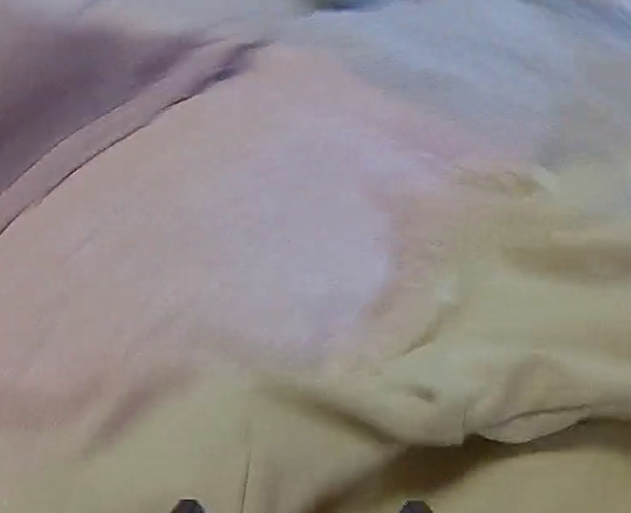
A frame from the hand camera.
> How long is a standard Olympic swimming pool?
A standard Olympic swimming pool is 50 metres long.
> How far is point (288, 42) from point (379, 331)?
28.7 cm
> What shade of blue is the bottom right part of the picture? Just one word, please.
Yellowish
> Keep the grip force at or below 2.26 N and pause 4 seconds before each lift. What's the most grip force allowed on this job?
The grip force may be at most 2.26 N.
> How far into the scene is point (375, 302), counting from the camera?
29.4 cm
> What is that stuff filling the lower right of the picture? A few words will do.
Wrinkled, folded fabric
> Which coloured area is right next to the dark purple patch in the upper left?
A pinkish area is next to the dark purple patch.
